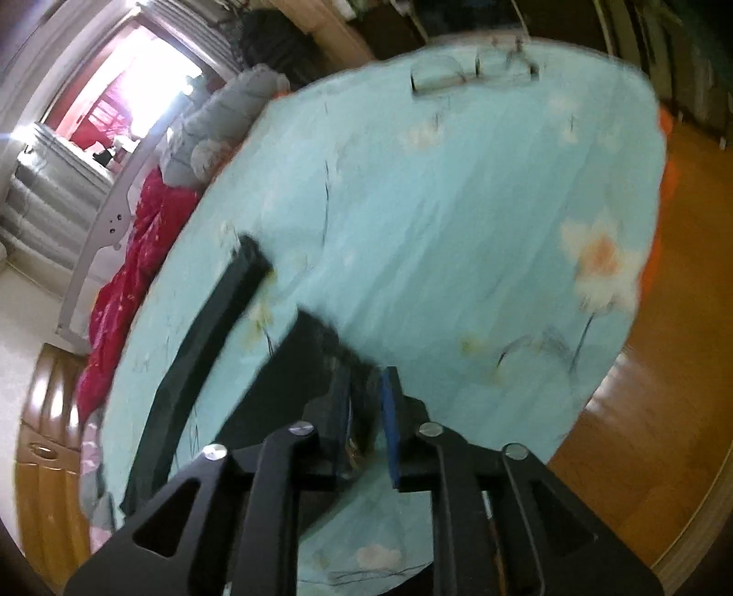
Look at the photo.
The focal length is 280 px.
**Question:** Distance, the rolled grey blanket at x=229, y=110 to pixel x=524, y=420 in centimeters? Answer in JSON.
**Answer:** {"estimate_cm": 115.3}

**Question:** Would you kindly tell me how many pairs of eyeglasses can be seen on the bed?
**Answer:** There is one pair of eyeglasses on the bed.

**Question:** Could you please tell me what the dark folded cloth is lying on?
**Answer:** On the light blue flowered bedspread

**Question:** How far away does the red quilt at x=124, y=284 sit from the point where this was shot in centimeters? Answer in JSON.
**Answer:** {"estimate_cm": 79.5}

**Question:** What's the camera depth reading for the rolled grey blanket at x=229, y=110 in centimeters? Answer in JSON.
**Answer:** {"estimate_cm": 76.7}

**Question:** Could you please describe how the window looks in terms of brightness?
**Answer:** Very bright and overexposed

**Question:** Is pixel x=541, y=201 nearer than 30 centimetres to the camera or not? Answer in JSON.
**Answer:** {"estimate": true}

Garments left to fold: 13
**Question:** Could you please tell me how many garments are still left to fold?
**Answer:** 13 garments

